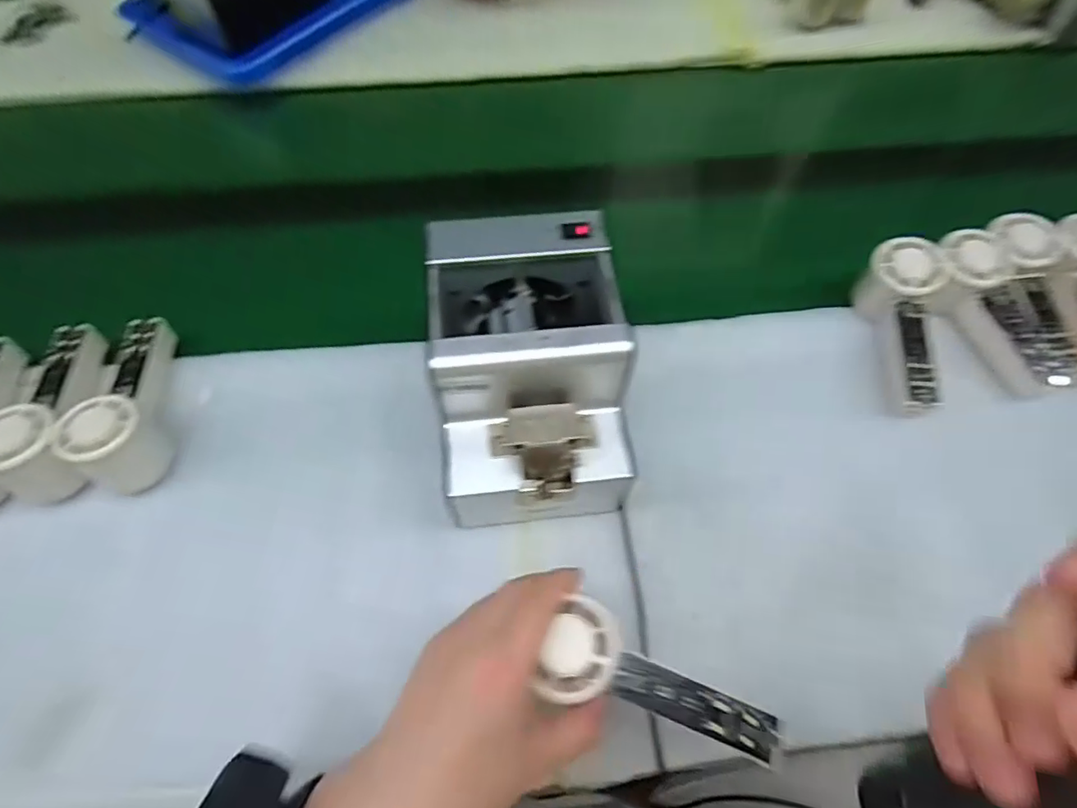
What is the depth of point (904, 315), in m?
0.45
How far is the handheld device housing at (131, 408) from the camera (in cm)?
44.3
